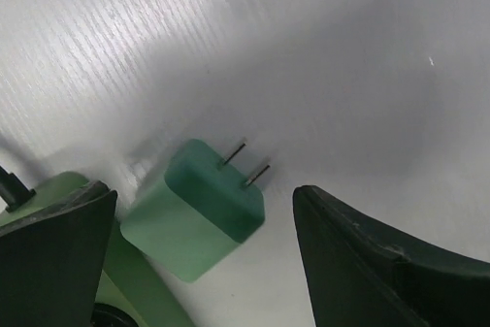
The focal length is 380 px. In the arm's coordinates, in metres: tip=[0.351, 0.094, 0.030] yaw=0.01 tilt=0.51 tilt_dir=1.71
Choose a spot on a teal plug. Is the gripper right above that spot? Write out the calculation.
Teal plug: at (204, 208)
Going straight down, the gripper lands at: (202, 192)
Error right in the image: about 0.002 m
Error up in the image: about -0.004 m
Image right, in the arm's axes = (cos(yaw), sin(yaw)) = (cos(0.01), sin(0.01)) = (1.000, 0.010)
Image up, in the arm's axes = (-sin(yaw), cos(yaw)) = (-0.010, 1.000)
Move = error right * image right + error up * image up = 0.002 * (1.000, 0.010) + (-0.004) * (-0.010, 1.000) = (0.002, -0.004) m
Goal = tip + move = (0.351, 0.094) + (0.002, -0.004) = (0.353, 0.090) m
Length of the move = sqrt(0.002^2 + (-0.004)^2) = 0.004 m
Lined up (within 0.02 m)? 0.004 < 0.02, so yes
